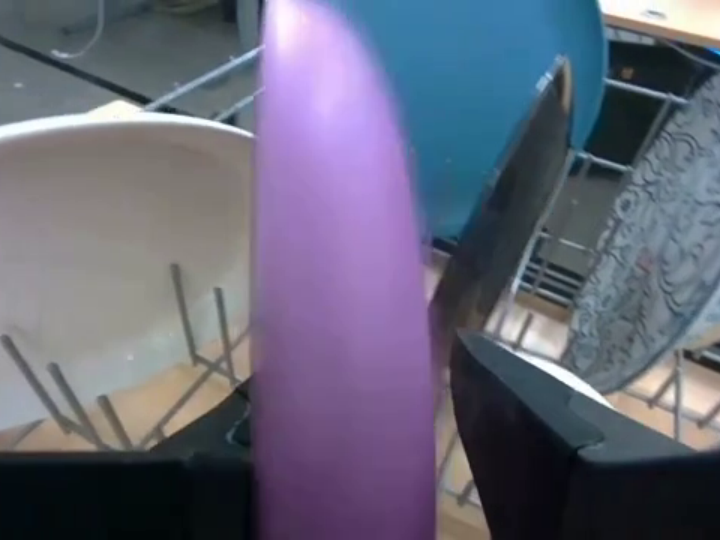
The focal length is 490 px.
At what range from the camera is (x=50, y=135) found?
0.139 m

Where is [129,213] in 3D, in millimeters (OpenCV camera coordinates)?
(-95, -23, 200)

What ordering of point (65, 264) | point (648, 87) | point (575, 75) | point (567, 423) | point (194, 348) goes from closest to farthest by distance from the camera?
point (567, 423), point (65, 264), point (194, 348), point (575, 75), point (648, 87)

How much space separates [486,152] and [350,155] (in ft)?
1.199

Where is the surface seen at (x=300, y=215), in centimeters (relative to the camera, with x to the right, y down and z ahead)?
(-0.8, -0.7, 6.4)

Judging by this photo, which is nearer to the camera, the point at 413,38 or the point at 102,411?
the point at 102,411

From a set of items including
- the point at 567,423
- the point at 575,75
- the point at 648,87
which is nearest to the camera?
the point at 567,423

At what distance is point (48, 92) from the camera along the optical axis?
7.913 ft

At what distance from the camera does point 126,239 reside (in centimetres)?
21.6

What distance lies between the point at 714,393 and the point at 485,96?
0.300m

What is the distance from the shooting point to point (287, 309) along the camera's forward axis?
6.2 centimetres

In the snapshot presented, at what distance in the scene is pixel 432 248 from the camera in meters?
0.445

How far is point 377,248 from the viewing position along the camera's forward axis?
0.214ft

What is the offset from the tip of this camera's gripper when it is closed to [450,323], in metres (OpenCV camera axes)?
(0.029, 0.005, 0.100)

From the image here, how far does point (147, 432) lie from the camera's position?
1.061 ft

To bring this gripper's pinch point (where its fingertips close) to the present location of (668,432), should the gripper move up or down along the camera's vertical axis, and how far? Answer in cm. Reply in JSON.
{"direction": "down", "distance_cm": 10.1}

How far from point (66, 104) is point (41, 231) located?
2648 millimetres

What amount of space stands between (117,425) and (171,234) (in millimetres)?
161

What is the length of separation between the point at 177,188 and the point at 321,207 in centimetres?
15.3

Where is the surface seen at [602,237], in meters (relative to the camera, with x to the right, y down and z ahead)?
(0.201, -0.027, 0.404)

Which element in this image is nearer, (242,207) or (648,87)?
(242,207)

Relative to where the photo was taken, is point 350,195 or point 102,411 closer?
point 350,195

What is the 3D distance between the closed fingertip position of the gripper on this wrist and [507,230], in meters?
0.113

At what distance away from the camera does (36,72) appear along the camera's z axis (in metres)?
2.557

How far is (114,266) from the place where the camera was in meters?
0.229

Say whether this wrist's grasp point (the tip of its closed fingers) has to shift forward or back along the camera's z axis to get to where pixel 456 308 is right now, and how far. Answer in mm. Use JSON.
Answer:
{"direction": "forward", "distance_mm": 98}

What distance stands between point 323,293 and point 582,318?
353 mm
